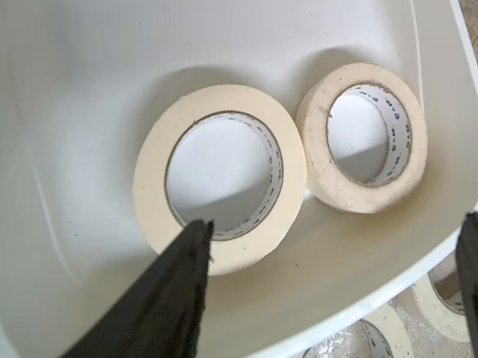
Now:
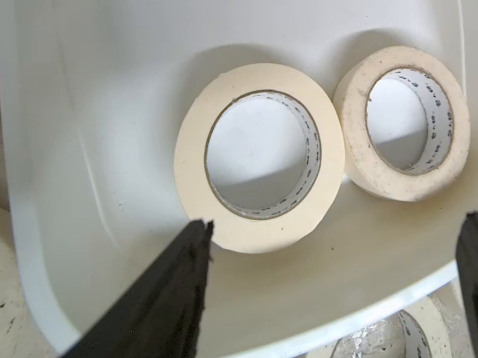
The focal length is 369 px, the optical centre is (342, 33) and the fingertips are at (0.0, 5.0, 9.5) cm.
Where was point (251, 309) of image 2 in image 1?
[215, 329]
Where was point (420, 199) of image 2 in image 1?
[380, 211]
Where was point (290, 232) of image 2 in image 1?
[253, 250]
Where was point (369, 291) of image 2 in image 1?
[332, 303]
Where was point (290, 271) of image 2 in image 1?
[254, 290]
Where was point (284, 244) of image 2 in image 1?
[247, 264]
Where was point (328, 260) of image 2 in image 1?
[293, 276]
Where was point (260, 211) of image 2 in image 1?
[223, 232]
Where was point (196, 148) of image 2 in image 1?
[156, 172]
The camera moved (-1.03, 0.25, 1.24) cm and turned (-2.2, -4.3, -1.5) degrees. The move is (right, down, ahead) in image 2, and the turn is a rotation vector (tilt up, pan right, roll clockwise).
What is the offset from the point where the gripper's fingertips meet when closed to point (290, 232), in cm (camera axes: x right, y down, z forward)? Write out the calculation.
In image 1: (253, 250)
Lens distortion: small
Without the rotation = (253, 250) rotated by (2.2, 4.3, 1.5) degrees = (278, 226)
Shift in x = 278 - 290 = -12 px
Pixels from centre = 278 - 342 = -64 px
Depth = (focal length · move right - pixels from centre · move ahead) / shift = (369 · (-1.03) - (-64) · 1.24) / (-12) = (-380.07 - (-79.36)) / (-12) = -300.71 / (-12) = 25.1 cm
Right of the camera ≈ -3.5 cm
Down from the camera ≈ 12.7 cm
Offset = (right, down, depth) - fingertips = (-3.5, 12.7, 25.1) - (0.0, 5.0, 9.5) = (-3.5, 7.7, 15.6) cm
Would closing now pinch that exact spot? no
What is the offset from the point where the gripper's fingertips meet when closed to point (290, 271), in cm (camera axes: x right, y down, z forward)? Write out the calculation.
In image 1: (254, 290)
Lens distortion: small
Without the rotation = (254, 290) rotated by (2.2, 4.3, 1.5) degrees = (278, 264)
Shift in x = 278 - 290 = -12 px
Pixels from centre = 278 - 342 = -64 px
Depth = (focal length · move right - pixels from centre · move ahead) / shift = (369 · (-1.03) - (-64) · 1.24) / (-12) = (-380.07 - (-79.36)) / (-12) = -300.71 / (-12) = 25.1 cm
Right of the camera ≈ -3.6 cm
Down from the camera ≈ 15.3 cm
Offset = (right, down, depth) - fingertips = (-3.6, 15.3, 25.1) - (0.0, 5.0, 9.5) = (-3.6, 10.3, 15.6) cm
Would closing now pinch that exact spot? no
